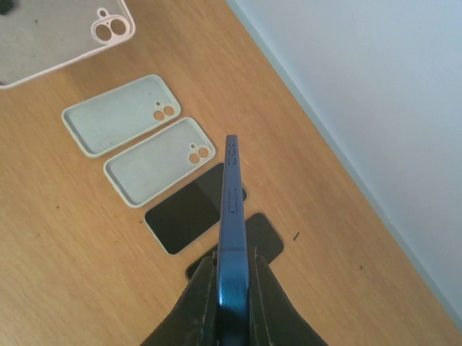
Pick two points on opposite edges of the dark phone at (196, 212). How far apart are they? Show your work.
True size ≈ 6.8 cm
Opposite edges: (181, 189), (208, 229)
Apparent size = √((208 - 181)² + (229 - 189)²) = 48 px
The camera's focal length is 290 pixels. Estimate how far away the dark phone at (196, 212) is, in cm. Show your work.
Distance from the camera = focal length × true size / apparent size = 290 × 6.8 / 48 = 41.1 cm
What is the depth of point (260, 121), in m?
0.489
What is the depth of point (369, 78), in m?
0.440
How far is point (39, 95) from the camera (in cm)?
36.6
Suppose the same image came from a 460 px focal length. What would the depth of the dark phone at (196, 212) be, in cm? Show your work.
Distance from the camera = focal length × true size / apparent size = 460 × 6.8 / 48 = 65.2 cm
